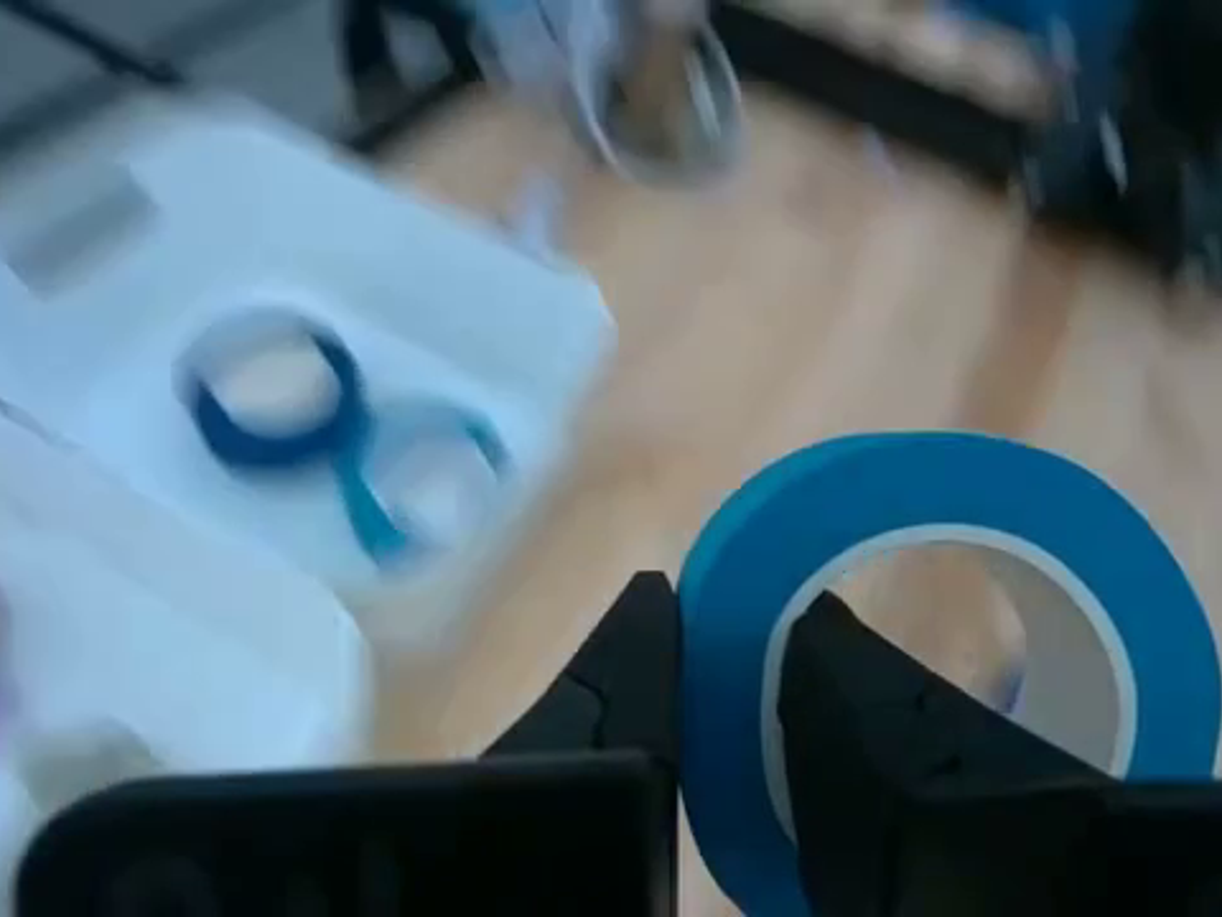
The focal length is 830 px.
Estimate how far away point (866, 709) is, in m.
0.07
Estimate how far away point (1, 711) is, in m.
0.25
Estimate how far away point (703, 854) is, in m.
0.09
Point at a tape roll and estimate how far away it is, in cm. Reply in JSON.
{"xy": [271, 424], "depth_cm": 30.0}
